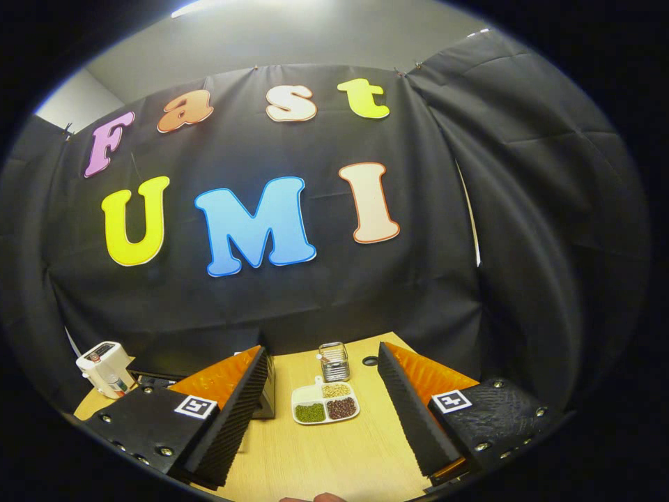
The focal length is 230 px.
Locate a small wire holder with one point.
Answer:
(334, 360)

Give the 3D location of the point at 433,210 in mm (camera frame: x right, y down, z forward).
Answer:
(345, -158, 711)

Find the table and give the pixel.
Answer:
(322, 453)

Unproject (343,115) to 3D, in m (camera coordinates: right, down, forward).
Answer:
(0.043, -0.552, 0.662)

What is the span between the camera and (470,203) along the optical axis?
671 millimetres

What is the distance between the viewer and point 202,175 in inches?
22.57

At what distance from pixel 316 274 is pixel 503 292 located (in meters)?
0.637

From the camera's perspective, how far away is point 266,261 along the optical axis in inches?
25.36

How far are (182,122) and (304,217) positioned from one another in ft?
2.047

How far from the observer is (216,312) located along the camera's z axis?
614mm

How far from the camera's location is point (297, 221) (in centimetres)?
65.5

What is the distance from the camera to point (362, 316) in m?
0.730

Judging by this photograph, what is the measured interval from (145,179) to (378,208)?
31.73 inches

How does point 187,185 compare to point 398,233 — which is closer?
point 187,185

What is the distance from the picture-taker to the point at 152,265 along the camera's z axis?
0.543 meters

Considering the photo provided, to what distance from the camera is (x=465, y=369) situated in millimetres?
681

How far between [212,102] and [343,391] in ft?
3.711
